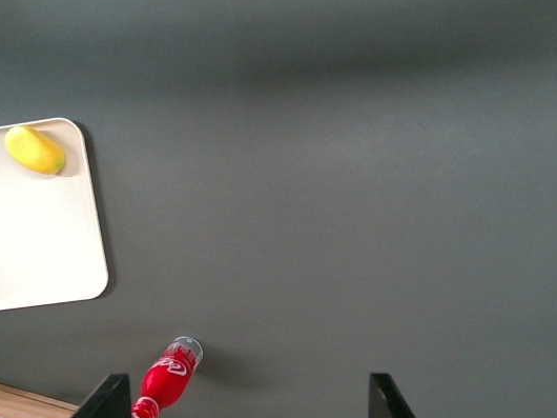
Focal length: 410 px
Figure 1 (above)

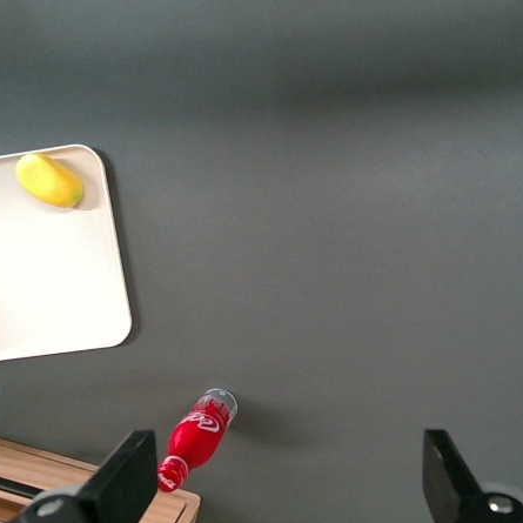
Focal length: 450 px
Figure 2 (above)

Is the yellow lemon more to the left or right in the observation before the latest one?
left
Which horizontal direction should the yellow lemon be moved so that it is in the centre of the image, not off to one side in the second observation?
right
